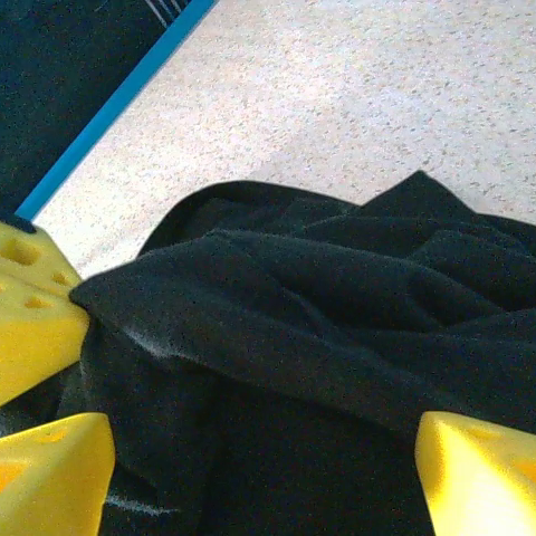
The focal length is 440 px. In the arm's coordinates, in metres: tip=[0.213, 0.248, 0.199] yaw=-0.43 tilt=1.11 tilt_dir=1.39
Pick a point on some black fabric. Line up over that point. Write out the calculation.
Black fabric: at (274, 345)
Spot straight below the gripper: (422, 512)
Error right in the image ≈ -0.003 m
Error up in the image ≈ 0.026 m
Image right, in the arm's axes = (cos(yaw), sin(yaw)) = (cos(-0.43), sin(-0.43)) = (0.909, -0.417)
Image up, in the arm's axes = (-sin(yaw), cos(yaw)) = (0.417, 0.909)
Move = error right × image right + error up × image up = -0.003 × (0.909, -0.417) + 0.026 × (0.417, 0.909) = (0.008, 0.025) m
Goal = tip + move = (0.213, 0.248) + (0.008, 0.025) = (0.221, 0.273) m
Length of the move = √(0.008² + 0.025²) = 0.026 m
Lined up to begin with (within 0.02 m)? 0.026 ≥ 0.02, so no
